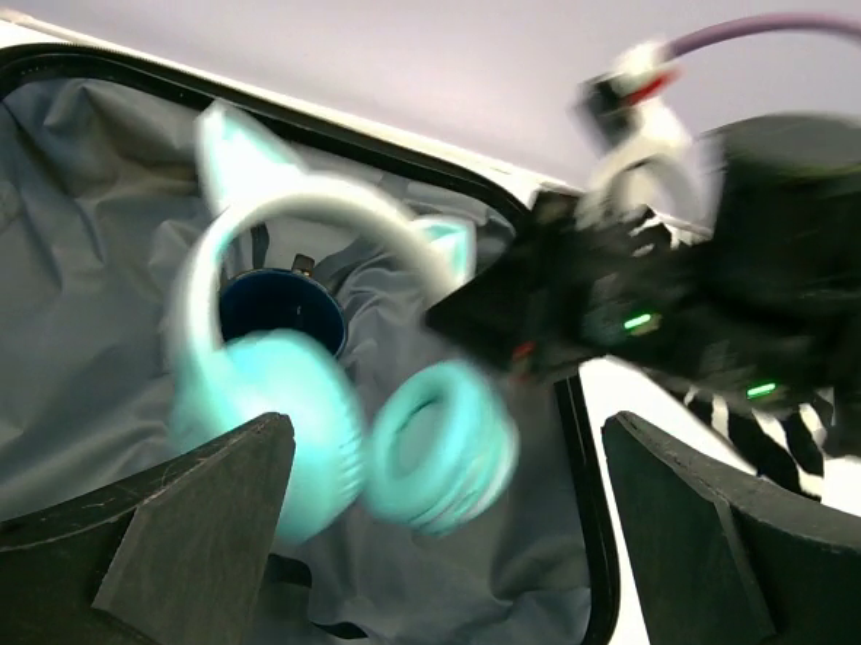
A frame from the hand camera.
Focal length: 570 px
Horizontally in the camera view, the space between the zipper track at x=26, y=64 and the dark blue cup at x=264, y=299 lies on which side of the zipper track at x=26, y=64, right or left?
Right

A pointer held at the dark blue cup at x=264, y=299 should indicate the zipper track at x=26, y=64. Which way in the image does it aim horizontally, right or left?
Left

